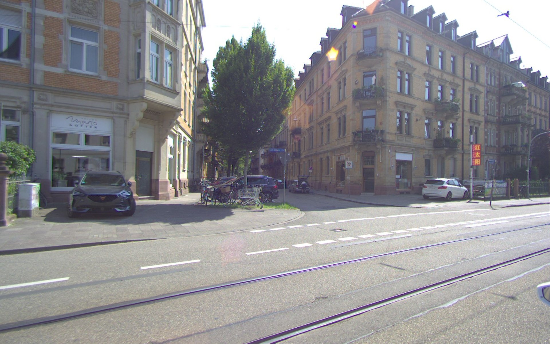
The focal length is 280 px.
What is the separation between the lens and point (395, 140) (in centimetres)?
2530

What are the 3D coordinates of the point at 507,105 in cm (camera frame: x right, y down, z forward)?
(3137, -895, 3841)

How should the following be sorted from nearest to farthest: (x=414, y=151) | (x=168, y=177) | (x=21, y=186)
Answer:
(x=21, y=186), (x=168, y=177), (x=414, y=151)

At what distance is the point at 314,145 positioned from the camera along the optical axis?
36710 mm

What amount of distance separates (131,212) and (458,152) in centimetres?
3369

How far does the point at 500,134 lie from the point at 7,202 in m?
47.9

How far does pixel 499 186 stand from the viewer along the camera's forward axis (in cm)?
2356

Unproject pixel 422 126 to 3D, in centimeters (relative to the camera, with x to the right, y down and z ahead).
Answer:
(1436, -448, 2792)

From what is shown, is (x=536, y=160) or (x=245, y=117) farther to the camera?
(x=536, y=160)

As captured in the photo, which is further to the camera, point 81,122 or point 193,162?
point 193,162

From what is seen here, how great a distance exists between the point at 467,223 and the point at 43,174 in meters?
17.0

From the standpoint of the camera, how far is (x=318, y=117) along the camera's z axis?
117ft

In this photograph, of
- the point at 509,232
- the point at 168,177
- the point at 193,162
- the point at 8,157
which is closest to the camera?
the point at 509,232

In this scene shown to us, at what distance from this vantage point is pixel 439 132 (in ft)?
92.5

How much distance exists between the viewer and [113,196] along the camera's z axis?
9.14 metres

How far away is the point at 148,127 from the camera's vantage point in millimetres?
15964

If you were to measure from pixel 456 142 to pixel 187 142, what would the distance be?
2867cm

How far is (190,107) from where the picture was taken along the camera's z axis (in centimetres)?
2817

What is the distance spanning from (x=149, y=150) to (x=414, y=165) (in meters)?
22.9

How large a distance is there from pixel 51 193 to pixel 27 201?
453 cm

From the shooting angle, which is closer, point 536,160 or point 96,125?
point 96,125

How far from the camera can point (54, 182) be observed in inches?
584

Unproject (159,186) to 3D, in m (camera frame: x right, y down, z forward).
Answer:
(-6.81, 0.70, 16.31)
